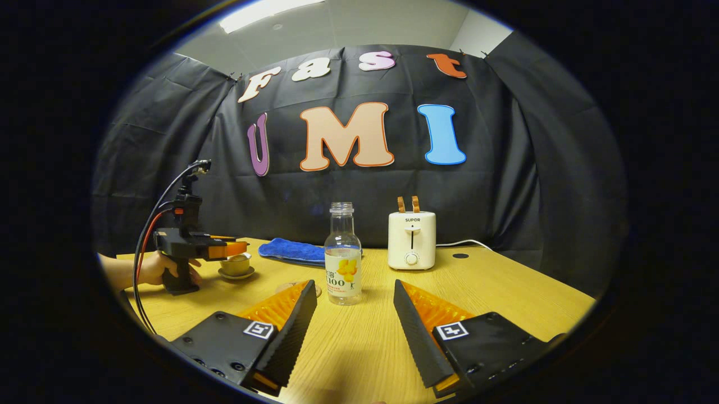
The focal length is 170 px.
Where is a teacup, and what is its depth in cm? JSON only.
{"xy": [236, 265], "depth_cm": 29.6}
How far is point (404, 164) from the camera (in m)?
0.561
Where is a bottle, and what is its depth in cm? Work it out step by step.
Location: (343, 255)
Edge pixels: (324, 253), (362, 253)
Span in pixels = 362 - 324 = 38 px
True span ≈ 5.9 cm
Distance from the camera = focal length × true span / span in pixels = 170 × 5.9 / 38 = 26.4 cm
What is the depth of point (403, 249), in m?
0.412
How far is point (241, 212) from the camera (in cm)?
70.1
